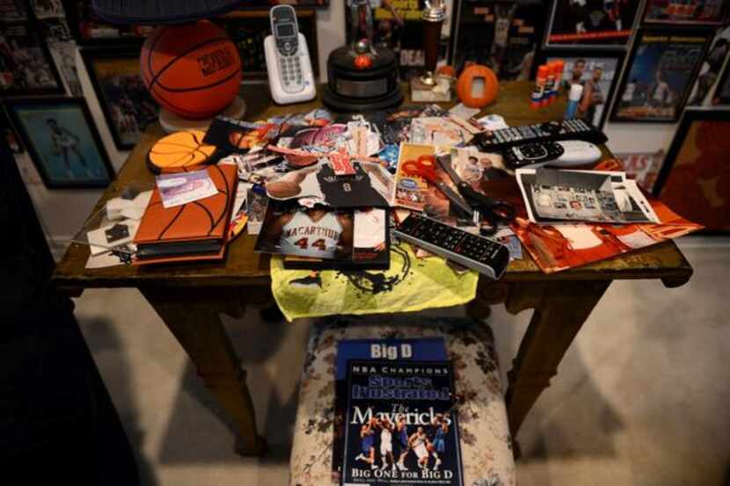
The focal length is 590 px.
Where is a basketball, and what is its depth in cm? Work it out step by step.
Position in the image: (191, 68)
Opposite edges: (144, 42), (236, 94)
Apparent size = sqrt((236 - 144)^2 + (94 - 42)^2) = 106 px
Real size ≈ 19.0 cm
Distance = focal length * real size / apparent size = 590 * 19.0 / 106 = 105.8 cm
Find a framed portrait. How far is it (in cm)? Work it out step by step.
Position in the image: (62, 141)
Opposite edges: (21, 98), (104, 186)
Apparent size = sqrt((104 - 21)^2 + (186 - 98)^2) = 121 px
Real size ≈ 31.6 cm
Distance = focal length * real size / apparent size = 590 * 31.6 / 121 = 154.1 cm
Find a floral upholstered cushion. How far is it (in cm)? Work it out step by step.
Position in the image: (468, 382)
Opposite edges: (299, 393), (503, 398)
Apparent size = sqrt((503 - 299)^2 + (398 - 393)^2) = 204 px
Real size ≈ 36.0 cm
Distance = focal length * real size / apparent size = 590 * 36.0 / 204 = 104.1 cm
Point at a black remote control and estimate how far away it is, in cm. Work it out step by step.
Position in the image: (539, 134)
Opposite edges: (474, 140), (602, 133)
Apparent size = sqrt((602 - 474)^2 + (140 - 133)^2) = 128 px
Real size ≈ 23.0 cm
Distance = focal length * real size / apparent size = 590 * 23.0 / 128 = 106.0 cm
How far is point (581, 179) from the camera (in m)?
0.976
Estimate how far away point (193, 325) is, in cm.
100.9
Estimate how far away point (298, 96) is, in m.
1.202
